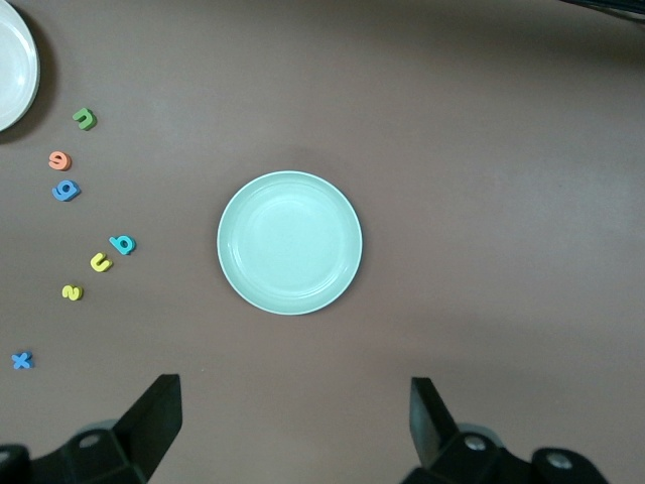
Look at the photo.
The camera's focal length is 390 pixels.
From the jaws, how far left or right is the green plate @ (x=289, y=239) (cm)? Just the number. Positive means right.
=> -3.5
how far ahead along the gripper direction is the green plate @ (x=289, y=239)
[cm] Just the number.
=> 39.4
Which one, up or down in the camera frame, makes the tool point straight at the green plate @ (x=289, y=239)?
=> up
